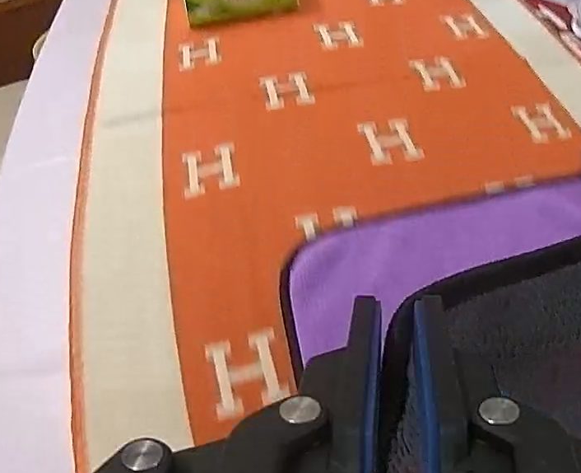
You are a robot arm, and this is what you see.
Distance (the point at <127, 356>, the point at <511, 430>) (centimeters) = 28
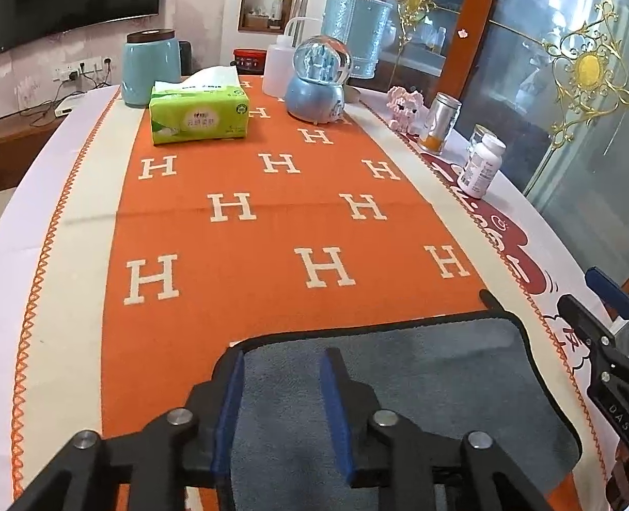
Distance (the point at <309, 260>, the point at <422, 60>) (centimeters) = 188
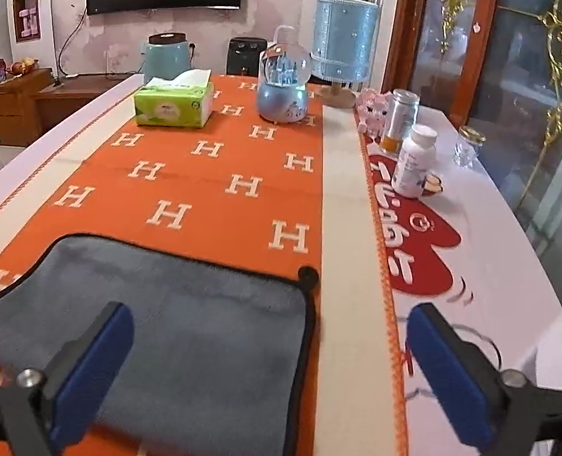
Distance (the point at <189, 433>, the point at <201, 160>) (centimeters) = 40
